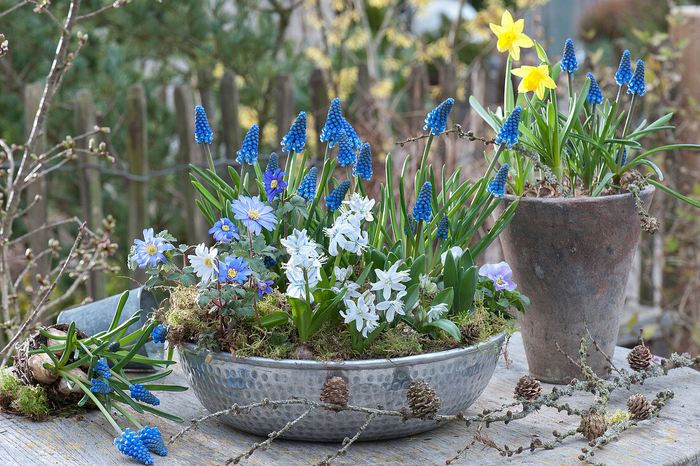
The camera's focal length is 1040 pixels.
Prompt: the depth at the silver metal bowl?
Response: about 0.989 m

Prompt: What's the distance from my viewpoint to the hammered metal bowl rim @ <354, 363>?
Response: about 0.982 m

Prompt: Say the depth of the blue flower stem @ <627, 127>.
Response: about 1.178 m

